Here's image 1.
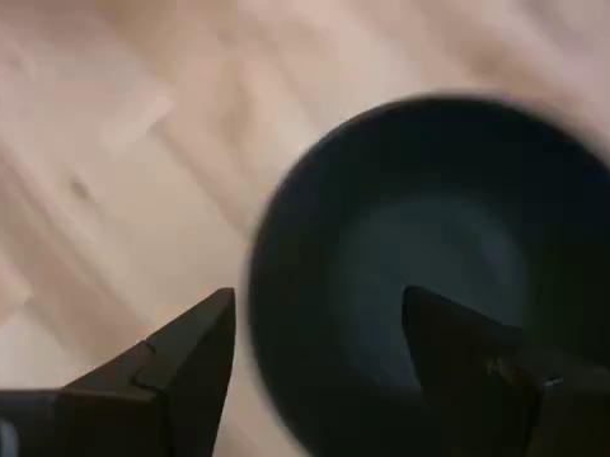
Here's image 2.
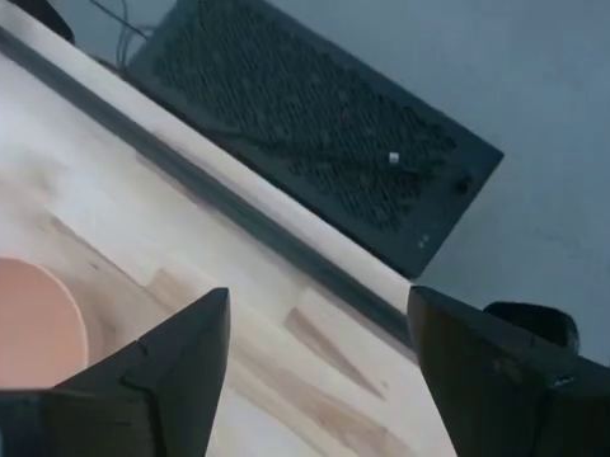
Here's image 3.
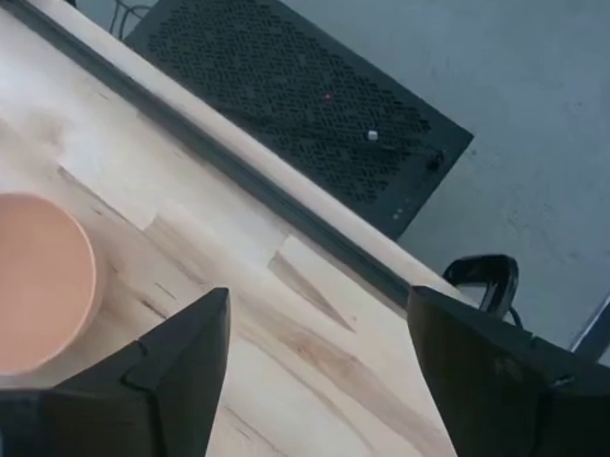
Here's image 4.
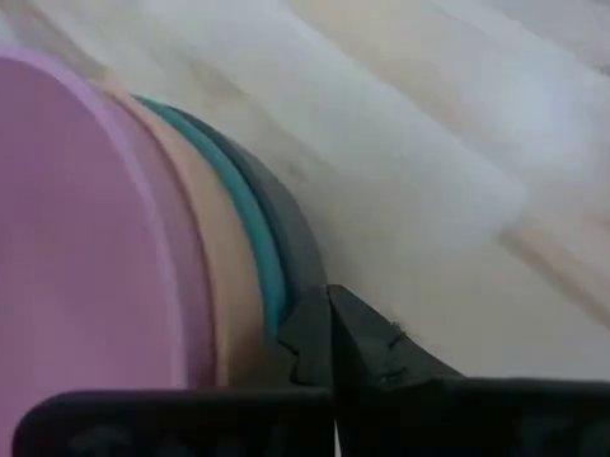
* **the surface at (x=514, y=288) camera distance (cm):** 15.8
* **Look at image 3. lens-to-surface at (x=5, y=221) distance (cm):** 35.3
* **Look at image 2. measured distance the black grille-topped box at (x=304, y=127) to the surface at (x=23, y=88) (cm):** 39.9
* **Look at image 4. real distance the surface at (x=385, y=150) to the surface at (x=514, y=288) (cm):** 7.4
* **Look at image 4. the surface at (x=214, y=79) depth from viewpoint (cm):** 21.8
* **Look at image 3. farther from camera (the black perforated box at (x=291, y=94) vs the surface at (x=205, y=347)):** black perforated box at (x=291, y=94)
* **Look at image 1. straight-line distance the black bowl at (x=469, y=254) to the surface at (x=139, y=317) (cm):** 17.9
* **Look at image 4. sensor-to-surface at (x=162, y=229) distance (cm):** 8.7
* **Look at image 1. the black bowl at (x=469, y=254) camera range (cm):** 21.7
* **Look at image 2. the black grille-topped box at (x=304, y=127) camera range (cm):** 67.6
